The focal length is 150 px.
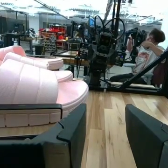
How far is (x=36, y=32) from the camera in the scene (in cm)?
500.4

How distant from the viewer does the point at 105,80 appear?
800mm

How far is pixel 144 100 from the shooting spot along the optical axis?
695 millimetres

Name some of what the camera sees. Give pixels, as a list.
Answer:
- seated person (149,48)

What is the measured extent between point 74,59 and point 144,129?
1823 millimetres

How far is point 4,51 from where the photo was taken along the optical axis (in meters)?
0.420

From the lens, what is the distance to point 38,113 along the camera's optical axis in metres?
0.169

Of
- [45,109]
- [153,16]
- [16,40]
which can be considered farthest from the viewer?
[16,40]

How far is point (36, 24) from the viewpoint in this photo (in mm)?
4958

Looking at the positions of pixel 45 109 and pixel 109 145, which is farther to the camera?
pixel 109 145

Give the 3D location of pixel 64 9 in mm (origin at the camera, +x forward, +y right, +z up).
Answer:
(4613, -590, 2249)

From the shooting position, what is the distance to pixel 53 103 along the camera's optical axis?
176mm

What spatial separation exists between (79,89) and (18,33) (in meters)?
5.295

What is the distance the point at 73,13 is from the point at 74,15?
7.6 centimetres

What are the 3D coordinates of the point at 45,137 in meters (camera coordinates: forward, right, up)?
(0.062, -0.015, -0.022)

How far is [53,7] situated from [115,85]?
15.207 ft

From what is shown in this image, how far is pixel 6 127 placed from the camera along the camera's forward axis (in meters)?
0.175

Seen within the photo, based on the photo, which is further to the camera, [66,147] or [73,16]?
[73,16]
